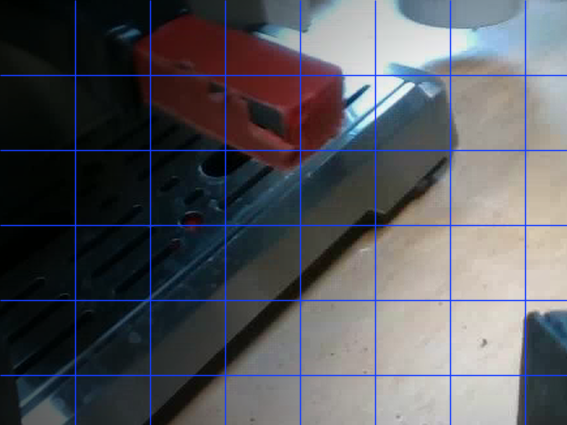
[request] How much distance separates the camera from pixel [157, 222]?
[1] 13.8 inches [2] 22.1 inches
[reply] 1
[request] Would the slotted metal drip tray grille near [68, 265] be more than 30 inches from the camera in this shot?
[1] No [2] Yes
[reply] 1
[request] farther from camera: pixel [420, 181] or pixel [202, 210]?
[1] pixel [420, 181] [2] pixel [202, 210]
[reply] 1
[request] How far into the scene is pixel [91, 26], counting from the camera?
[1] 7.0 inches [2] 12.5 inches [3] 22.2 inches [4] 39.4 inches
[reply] 1
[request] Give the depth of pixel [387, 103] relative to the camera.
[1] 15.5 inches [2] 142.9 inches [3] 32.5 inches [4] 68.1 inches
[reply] 1
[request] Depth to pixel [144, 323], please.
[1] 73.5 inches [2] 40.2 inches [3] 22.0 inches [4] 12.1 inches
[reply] 4
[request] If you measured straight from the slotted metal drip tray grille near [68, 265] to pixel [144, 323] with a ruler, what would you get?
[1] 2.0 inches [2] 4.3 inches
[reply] 1
